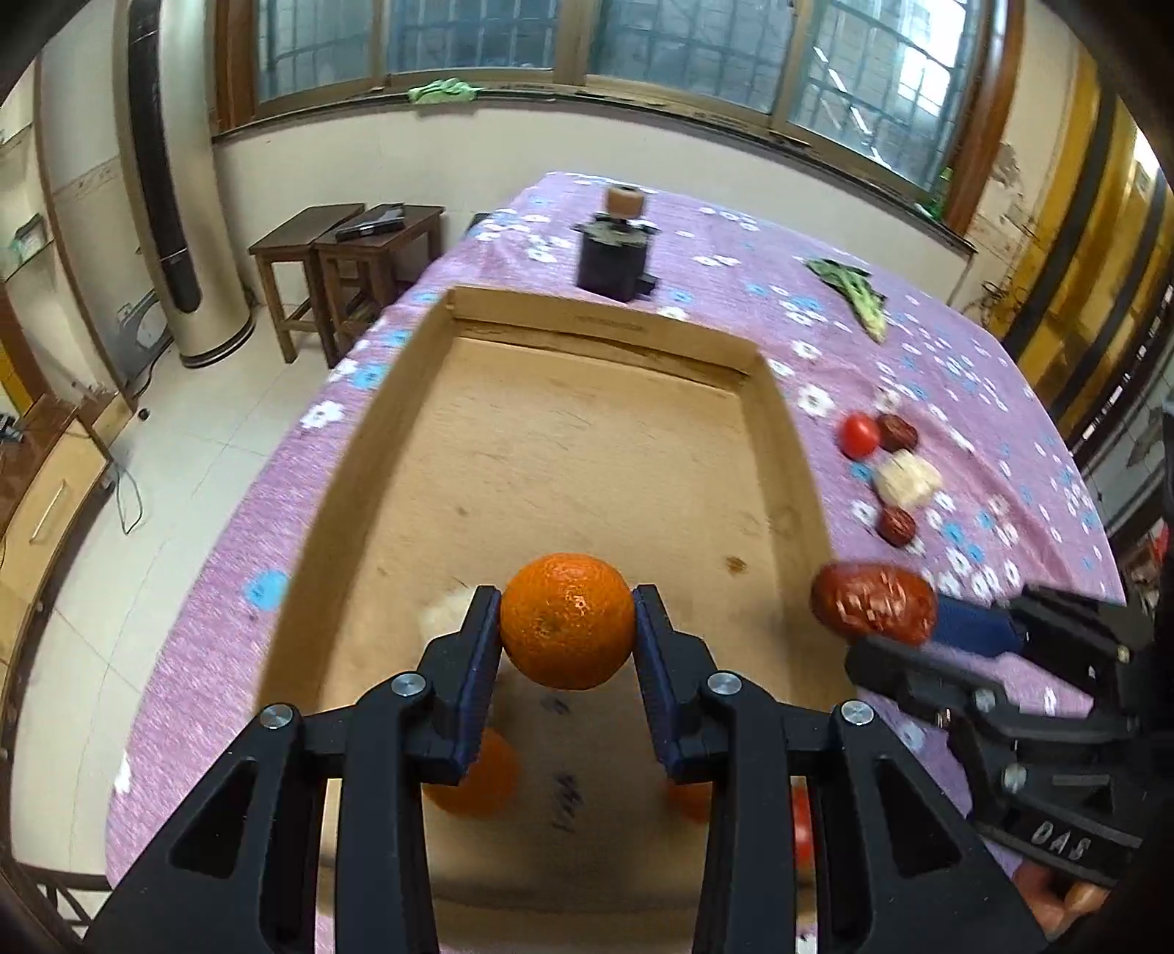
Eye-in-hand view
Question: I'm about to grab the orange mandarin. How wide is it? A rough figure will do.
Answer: 34 mm

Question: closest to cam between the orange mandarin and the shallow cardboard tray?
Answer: the orange mandarin

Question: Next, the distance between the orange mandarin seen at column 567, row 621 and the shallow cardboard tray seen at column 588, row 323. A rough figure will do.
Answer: 206 mm

